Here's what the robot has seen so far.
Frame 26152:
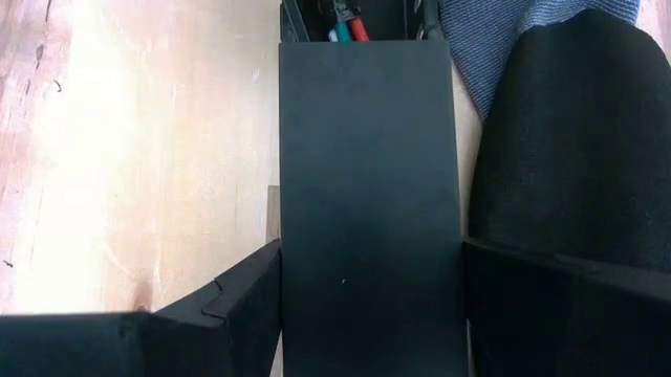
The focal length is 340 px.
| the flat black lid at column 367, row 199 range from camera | 92 millimeters |
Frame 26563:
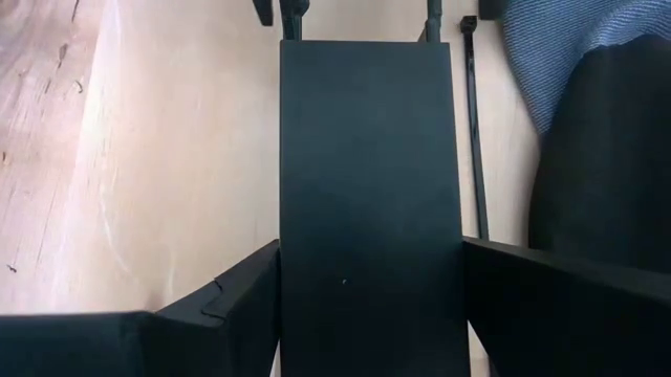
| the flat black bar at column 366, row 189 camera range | 93 millimeters |
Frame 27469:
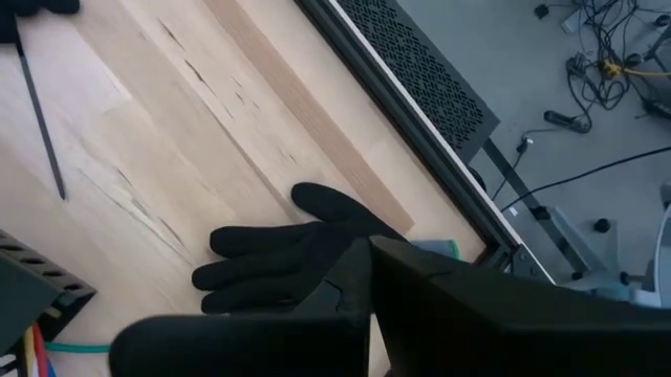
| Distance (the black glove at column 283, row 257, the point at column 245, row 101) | 144 millimeters |
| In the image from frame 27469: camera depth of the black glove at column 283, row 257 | 280 millimeters |
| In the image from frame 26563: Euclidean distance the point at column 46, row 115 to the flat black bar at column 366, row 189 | 141 millimeters |
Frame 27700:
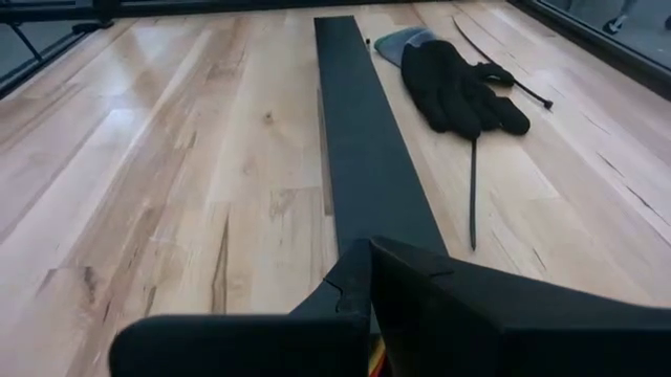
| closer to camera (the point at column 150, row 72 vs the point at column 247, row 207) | the point at column 247, row 207 |
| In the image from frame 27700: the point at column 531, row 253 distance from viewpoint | 217 millimeters |
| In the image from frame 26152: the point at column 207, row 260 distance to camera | 140 millimeters |
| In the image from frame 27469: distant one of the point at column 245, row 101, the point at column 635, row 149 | the point at column 635, row 149 |
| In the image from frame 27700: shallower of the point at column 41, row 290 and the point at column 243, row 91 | the point at column 41, row 290 |
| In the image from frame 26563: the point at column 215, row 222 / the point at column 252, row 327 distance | 81 millimeters |
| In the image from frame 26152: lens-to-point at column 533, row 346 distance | 65 millimeters |
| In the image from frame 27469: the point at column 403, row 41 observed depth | 751 millimeters |
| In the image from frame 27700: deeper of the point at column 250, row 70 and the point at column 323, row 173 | the point at column 250, row 70 |
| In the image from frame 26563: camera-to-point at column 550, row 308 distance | 64 millimeters |
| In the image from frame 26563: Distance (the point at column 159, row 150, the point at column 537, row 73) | 165 millimeters |
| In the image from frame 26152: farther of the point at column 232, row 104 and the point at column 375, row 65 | the point at column 232, row 104 |
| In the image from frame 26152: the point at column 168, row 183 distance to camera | 143 millimeters |
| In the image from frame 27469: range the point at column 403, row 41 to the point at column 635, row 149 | 2066 millimeters |
